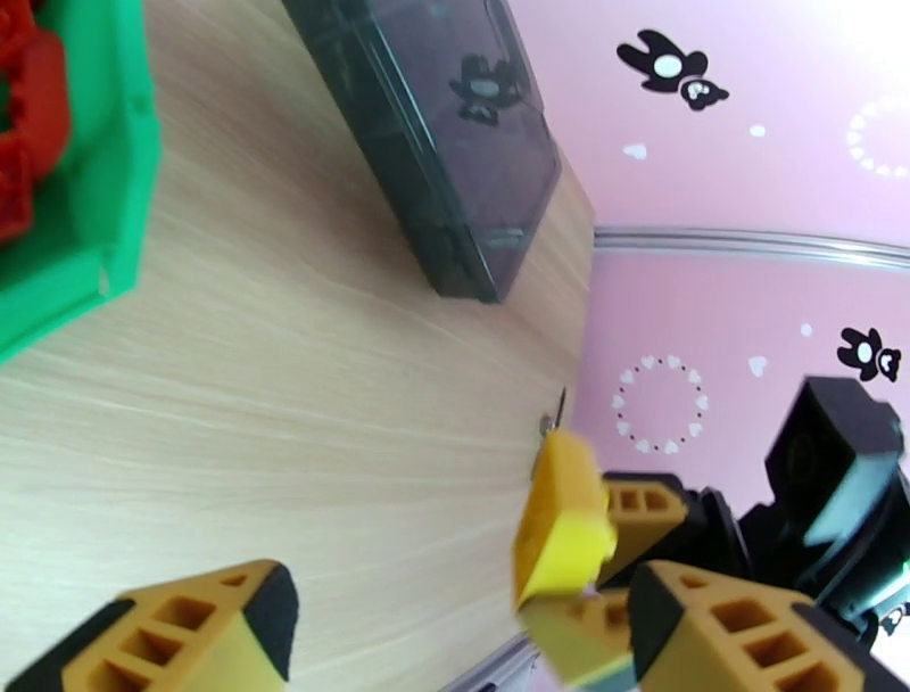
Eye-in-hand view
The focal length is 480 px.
> In reach or out of reach: with a 400 mm straight-line reach from the fingertips, is the dark grey tray at [456, 126] within reach? Reply YES or NO.
YES
> To place the green container at [107, 171] at the yellow lego at [562, 517], which direction across the image would it travel, left or right?
right
> quick depth q: does the green container at [107, 171] need to go farther from the cam or closer to the cam to get to the dark grey tray at [456, 126]?
farther
> Considering only down and up in the image, which one brings the gripper closer to the green container at [107, 171]?
up
> Quick one: is the dark grey tray at [456, 126] farther from the lens than the yellow lego at [562, 517], or closer?
farther
